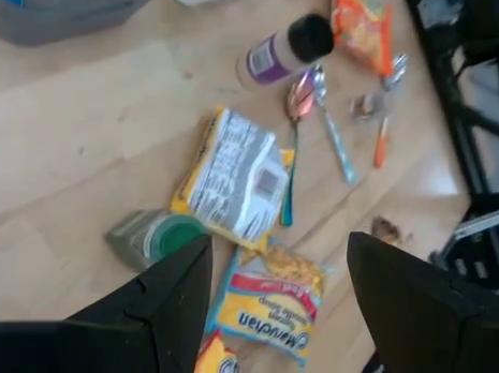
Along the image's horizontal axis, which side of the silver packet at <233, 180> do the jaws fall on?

right

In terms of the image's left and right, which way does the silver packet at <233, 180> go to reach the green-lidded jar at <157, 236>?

left

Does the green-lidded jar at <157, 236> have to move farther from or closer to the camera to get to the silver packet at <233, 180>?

farther

